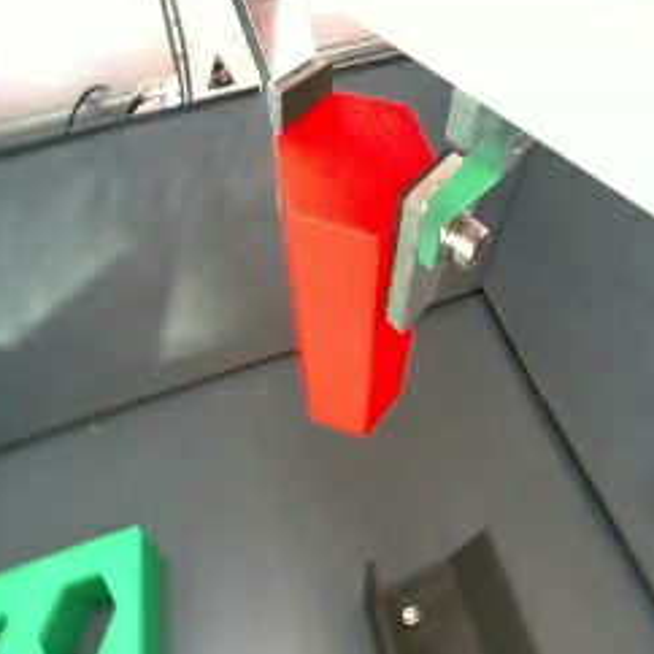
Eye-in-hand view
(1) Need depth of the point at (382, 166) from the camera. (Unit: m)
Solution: It's 0.130 m away.
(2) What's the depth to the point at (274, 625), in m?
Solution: I'd estimate 0.342 m.
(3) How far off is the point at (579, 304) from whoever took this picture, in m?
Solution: Roughly 0.407 m from the viewpoint.
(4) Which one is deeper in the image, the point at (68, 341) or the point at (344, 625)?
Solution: The point at (68, 341), by depth.
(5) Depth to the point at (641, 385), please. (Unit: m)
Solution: It's about 0.360 m away.
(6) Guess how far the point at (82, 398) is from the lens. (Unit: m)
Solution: Approximately 0.435 m.
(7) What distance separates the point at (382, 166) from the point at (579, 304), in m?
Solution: Somewhere around 0.359 m.
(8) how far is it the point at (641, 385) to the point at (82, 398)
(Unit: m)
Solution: It comes to 0.530 m.
